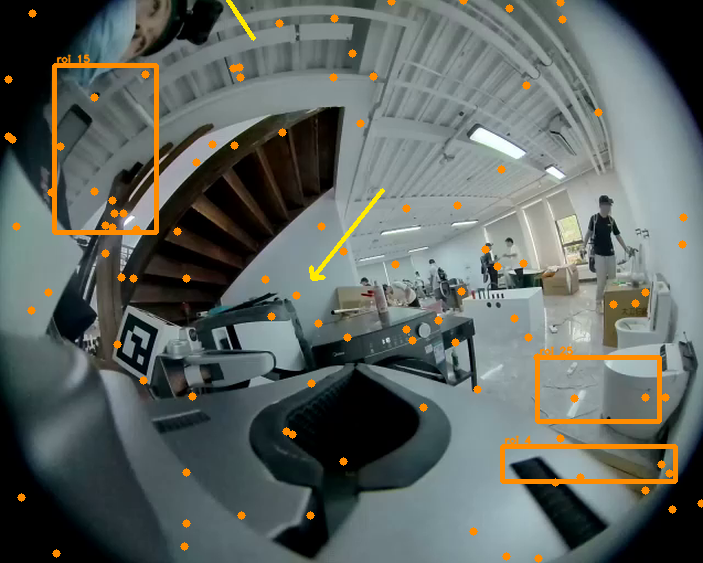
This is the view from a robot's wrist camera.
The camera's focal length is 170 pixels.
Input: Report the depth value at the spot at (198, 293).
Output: 1.51 meters.
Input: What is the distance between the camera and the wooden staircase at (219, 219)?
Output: 1.12 meters.
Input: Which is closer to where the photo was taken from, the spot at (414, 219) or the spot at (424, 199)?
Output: The spot at (424, 199).
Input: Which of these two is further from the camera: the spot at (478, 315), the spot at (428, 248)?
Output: The spot at (428, 248).
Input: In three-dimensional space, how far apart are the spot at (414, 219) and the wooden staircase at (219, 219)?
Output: 4.42 meters.
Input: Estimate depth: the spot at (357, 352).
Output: 0.66 meters.
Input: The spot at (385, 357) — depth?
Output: 0.66 meters.
